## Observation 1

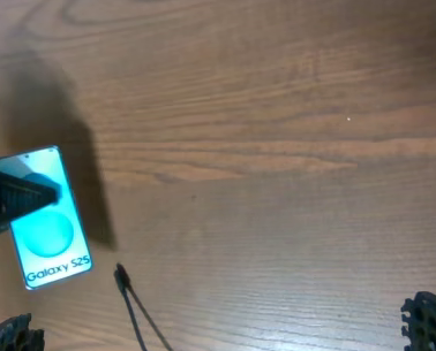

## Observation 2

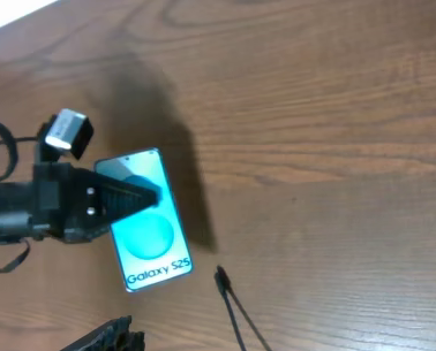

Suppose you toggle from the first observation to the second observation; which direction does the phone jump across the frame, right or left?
right
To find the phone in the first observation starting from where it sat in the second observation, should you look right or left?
left
